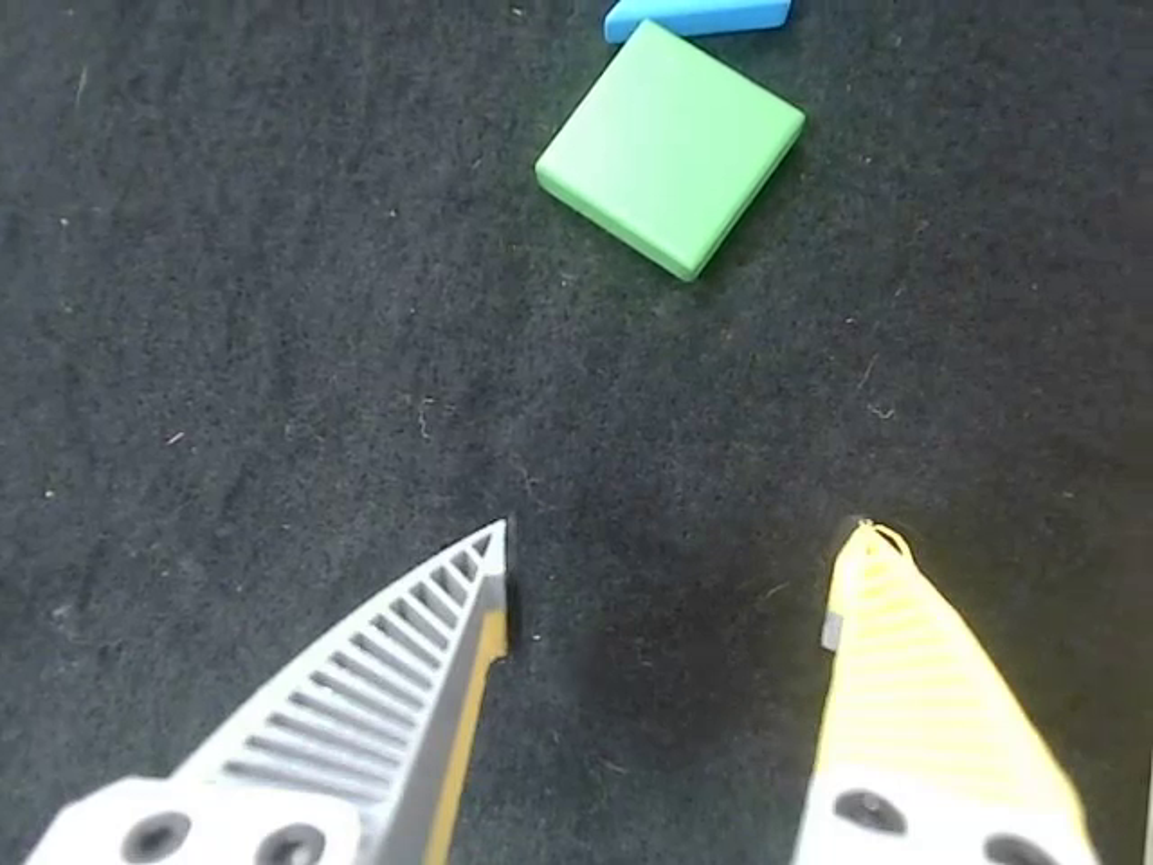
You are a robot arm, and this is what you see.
The green square lies at roughly 5.9 inches from the camera.
The estimated width of the green square is 1.4 inches.
